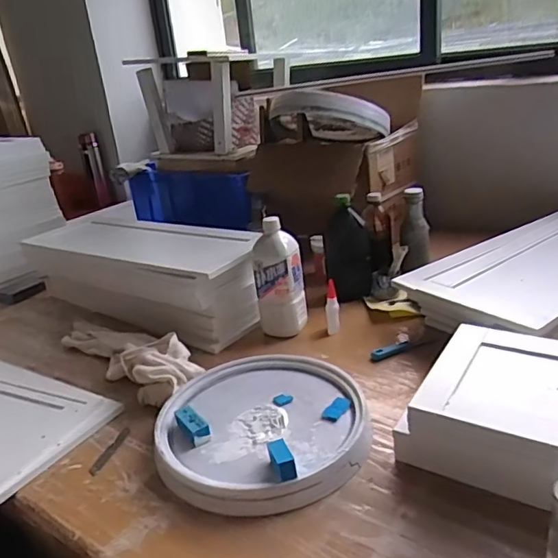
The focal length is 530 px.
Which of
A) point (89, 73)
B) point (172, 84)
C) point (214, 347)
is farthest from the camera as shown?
point (89, 73)

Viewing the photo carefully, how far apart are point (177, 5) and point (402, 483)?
2456 mm

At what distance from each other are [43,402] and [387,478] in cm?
55.6

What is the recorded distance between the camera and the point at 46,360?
108.8cm

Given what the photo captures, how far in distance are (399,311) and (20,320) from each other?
0.899 m

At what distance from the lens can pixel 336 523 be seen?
61.3cm

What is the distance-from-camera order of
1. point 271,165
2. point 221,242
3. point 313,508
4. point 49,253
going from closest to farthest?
point 313,508 → point 221,242 → point 49,253 → point 271,165

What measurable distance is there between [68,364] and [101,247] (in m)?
0.364

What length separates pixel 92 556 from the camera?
601 mm

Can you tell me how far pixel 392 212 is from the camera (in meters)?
1.539

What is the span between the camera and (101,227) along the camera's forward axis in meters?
1.423

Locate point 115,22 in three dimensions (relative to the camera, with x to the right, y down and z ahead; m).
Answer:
(-0.640, -1.005, 2.082)

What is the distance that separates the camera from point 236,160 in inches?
63.16

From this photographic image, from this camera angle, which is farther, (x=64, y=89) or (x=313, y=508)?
(x=64, y=89)

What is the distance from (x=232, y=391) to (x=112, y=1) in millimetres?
1832

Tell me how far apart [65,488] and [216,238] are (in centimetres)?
63.8

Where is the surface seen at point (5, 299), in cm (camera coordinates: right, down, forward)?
(-71.6, 5.3, 139.0)

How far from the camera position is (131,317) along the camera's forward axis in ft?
4.059

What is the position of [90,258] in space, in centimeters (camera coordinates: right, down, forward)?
(-43.8, -4.8, 123.3)

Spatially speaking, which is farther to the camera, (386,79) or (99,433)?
(386,79)

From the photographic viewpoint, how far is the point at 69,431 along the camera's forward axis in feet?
2.654

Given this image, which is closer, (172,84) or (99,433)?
(99,433)

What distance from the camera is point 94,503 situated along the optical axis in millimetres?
676
